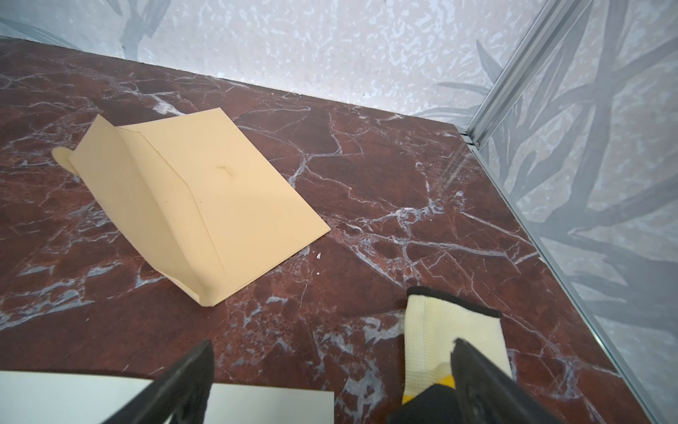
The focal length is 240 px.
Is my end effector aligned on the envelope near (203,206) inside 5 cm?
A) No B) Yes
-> A)
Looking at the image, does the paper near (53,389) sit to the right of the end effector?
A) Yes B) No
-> B)
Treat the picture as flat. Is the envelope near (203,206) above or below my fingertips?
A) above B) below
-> A)
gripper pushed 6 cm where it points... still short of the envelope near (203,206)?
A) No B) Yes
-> B)
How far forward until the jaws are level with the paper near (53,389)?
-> 8 mm
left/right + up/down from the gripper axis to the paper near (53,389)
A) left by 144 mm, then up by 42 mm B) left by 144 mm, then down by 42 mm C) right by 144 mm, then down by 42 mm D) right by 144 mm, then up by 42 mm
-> B)
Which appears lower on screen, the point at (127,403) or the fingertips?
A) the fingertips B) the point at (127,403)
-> B)
